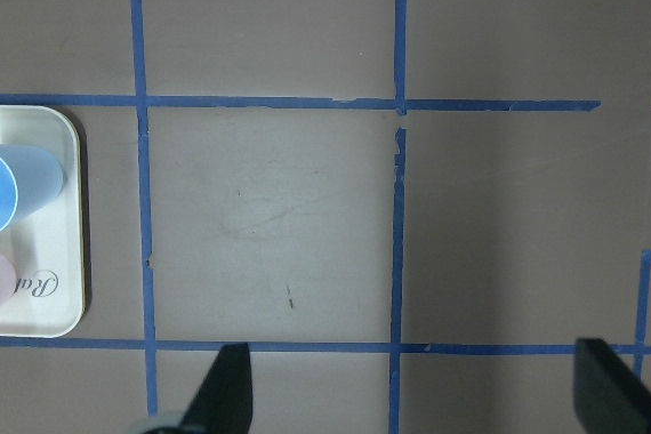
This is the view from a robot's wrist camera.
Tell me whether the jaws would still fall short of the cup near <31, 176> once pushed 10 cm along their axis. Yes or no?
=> Yes
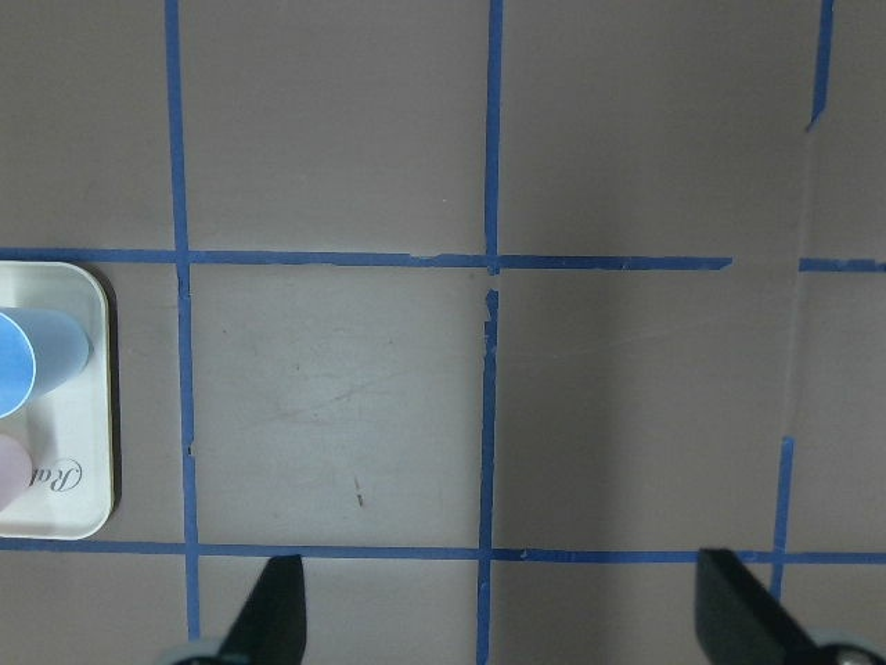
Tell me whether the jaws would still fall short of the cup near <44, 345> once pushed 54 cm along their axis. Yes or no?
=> No
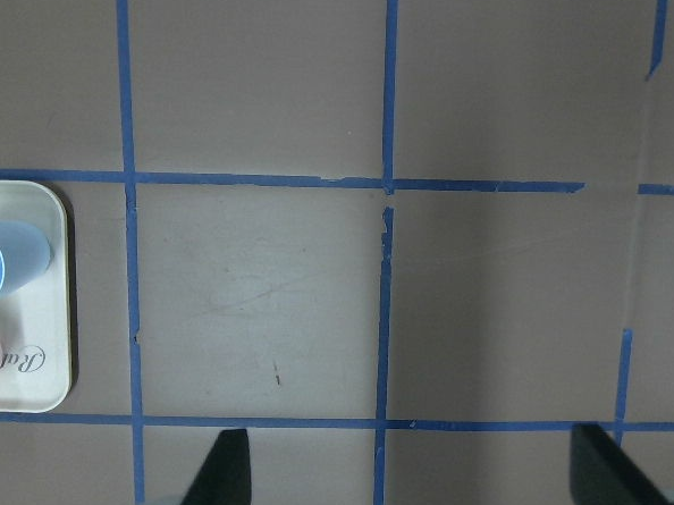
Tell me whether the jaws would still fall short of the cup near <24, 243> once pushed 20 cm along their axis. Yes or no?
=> Yes
